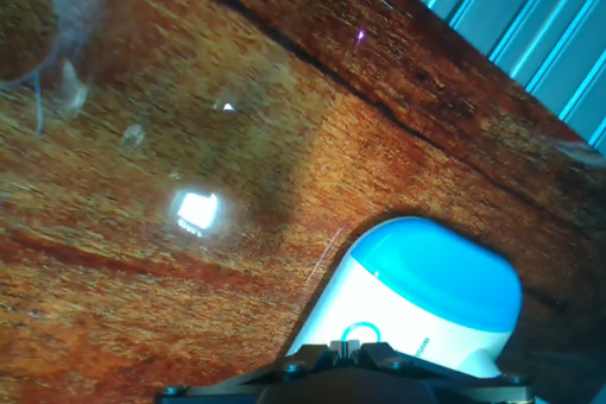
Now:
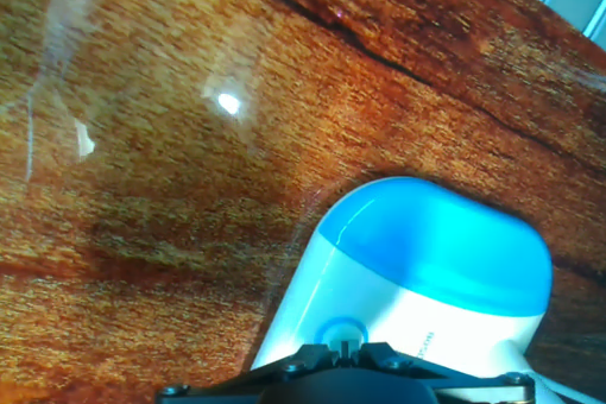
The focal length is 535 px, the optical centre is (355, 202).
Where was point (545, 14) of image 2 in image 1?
[531, 102]
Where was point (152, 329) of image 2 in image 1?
[217, 319]
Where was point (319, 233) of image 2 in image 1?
[350, 255]
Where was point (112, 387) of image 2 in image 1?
[179, 363]
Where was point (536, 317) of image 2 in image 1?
[506, 333]
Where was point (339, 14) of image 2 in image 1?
[381, 96]
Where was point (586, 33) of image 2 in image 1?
[560, 117]
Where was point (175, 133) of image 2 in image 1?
[255, 174]
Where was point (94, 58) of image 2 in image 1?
[208, 118]
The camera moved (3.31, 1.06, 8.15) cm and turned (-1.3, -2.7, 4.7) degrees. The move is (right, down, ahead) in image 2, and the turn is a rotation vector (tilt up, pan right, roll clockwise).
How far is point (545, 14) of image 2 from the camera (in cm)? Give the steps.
Match in image 1: (531, 102)
Lens distortion: small
With the camera's turn undone = (531, 102) rotated by (1.3, 2.7, -4.7) degrees = (551, 72)
Parallax in y = 72 - 14 = 58 px
Pixels from centre = 72 - 202 = -130 px
Depth = (focal length * move down - pixels from centre * move ahead) / parallax = (535 * 1.06 - (-130) * 8.15) / 58 = (567.1 - (-1059.5)) / 58 = 1626.6 / 58 = 28.0 cm
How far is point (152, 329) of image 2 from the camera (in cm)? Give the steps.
Match in image 1: (217, 319)
Lens distortion: small
With the camera's turn undone = (217, 319) rotated by (1.3, 2.7, -4.7) degrees = (254, 315)
Parallax in x = 254 - 152 = 102 px
Pixels from centre = 254 - 355 = -101 px
Depth = (focal length * move right - pixels from centre * move ahead) / parallax = (535 * 3.31 - (-101) * 8.15) / 102 = (1770.85 - (-823.15)) / 102 = 2594 / 102 = 25.4 cm
